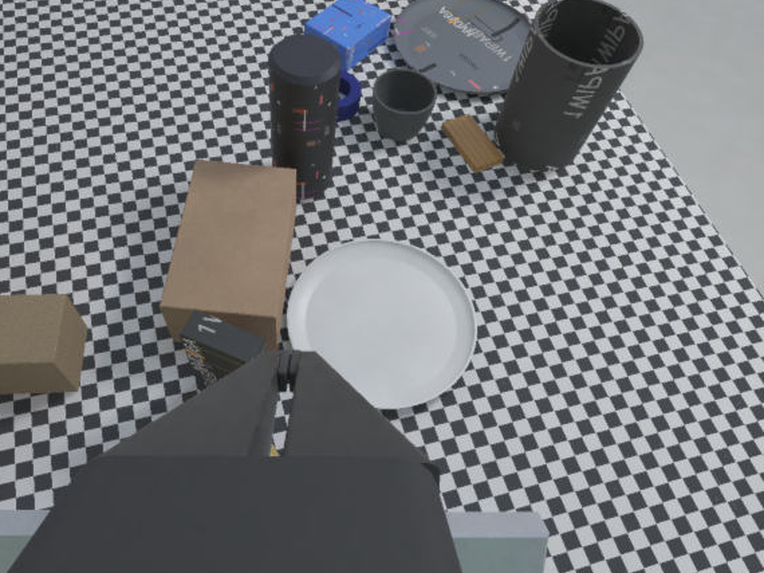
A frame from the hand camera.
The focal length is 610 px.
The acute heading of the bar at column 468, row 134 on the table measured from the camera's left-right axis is 62 deg.
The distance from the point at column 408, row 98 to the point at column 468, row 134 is 6.9 cm.
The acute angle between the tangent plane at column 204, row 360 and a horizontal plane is 90 deg.
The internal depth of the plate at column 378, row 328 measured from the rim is 0.8 cm.
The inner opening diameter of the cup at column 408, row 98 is 5.5 cm.
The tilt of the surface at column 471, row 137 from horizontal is 0 deg.
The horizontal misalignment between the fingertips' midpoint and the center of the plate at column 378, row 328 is 16.5 cm.
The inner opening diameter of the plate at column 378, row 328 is 14.6 cm.
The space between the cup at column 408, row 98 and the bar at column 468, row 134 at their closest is 1.7 cm.
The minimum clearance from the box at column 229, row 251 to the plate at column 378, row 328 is 0.4 cm.
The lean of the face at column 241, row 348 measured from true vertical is 90 deg.
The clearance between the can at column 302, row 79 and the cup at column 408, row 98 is 6.1 cm.
